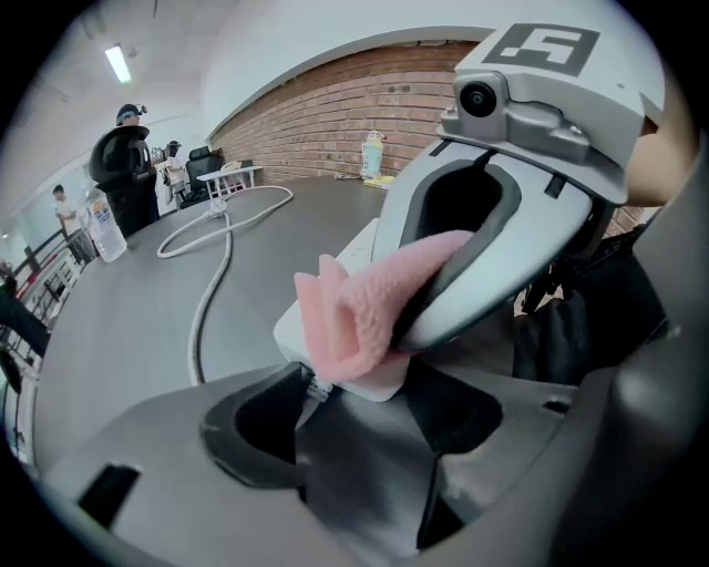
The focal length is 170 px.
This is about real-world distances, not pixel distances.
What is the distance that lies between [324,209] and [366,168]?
494 mm

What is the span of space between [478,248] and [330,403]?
0.388ft

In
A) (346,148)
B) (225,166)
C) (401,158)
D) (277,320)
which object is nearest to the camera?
(277,320)

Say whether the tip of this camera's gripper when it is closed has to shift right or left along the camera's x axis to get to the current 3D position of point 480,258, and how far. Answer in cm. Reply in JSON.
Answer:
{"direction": "right", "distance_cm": 4.8}

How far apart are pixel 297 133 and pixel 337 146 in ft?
1.474

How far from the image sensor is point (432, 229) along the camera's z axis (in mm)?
101

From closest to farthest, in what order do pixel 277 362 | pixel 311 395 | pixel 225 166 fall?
pixel 311 395, pixel 277 362, pixel 225 166

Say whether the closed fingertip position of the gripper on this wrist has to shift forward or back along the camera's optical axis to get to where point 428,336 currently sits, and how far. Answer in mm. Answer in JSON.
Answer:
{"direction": "back", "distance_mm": 40}

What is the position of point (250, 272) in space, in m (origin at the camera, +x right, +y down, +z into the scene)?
(-0.120, -0.010, 0.175)

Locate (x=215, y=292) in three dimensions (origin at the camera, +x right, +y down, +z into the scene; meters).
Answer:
(-0.148, 0.012, 0.148)

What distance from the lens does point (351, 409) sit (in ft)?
0.291

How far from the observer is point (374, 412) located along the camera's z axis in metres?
0.088

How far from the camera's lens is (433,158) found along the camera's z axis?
0.094 m

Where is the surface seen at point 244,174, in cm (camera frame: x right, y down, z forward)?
(-119.8, -116.1, 143.4)

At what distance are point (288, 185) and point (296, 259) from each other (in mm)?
518

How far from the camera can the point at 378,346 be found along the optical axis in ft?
0.212

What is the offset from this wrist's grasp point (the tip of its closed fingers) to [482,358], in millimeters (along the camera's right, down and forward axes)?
(101, 12, 5)

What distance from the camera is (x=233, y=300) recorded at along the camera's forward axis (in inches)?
5.64

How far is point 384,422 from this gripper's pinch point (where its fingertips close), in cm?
4.3

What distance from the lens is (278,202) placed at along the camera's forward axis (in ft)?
1.270

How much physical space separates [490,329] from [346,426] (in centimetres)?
15.6

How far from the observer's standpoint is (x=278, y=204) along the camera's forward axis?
35.6 centimetres

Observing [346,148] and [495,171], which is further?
[346,148]

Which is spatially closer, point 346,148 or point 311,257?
point 311,257

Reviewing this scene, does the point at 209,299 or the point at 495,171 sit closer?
the point at 495,171

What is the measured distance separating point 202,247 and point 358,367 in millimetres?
300

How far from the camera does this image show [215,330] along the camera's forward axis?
117 millimetres
